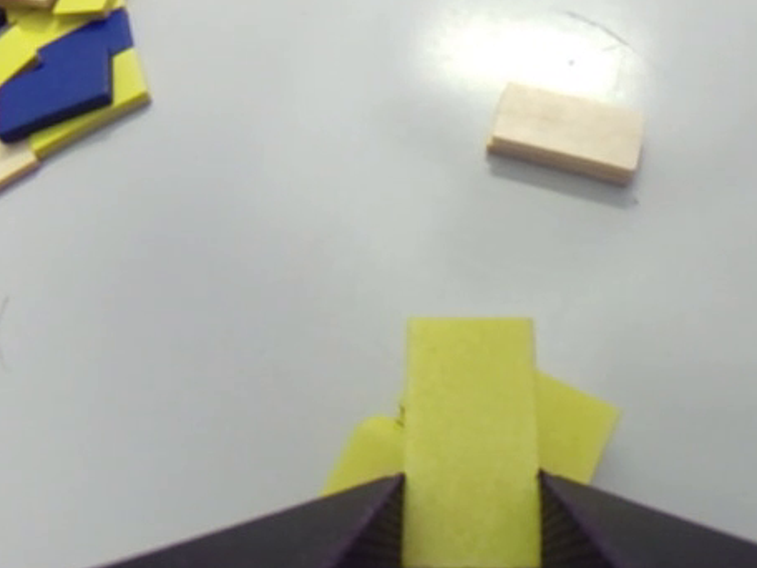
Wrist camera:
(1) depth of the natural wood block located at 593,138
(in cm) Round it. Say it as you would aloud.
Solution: twenty centimetres
